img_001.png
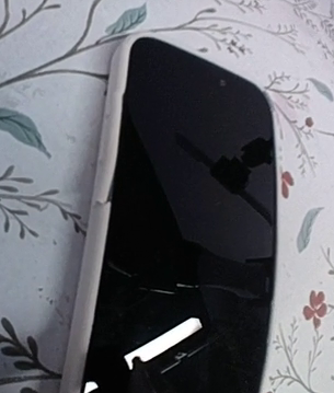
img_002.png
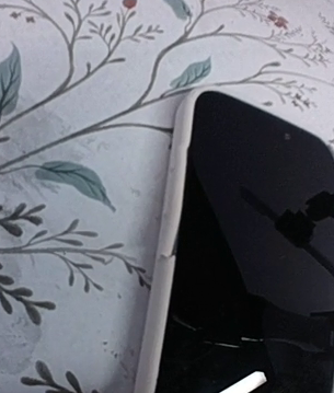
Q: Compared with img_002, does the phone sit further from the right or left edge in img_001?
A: right
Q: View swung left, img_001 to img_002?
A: yes
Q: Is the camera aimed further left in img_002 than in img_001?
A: yes
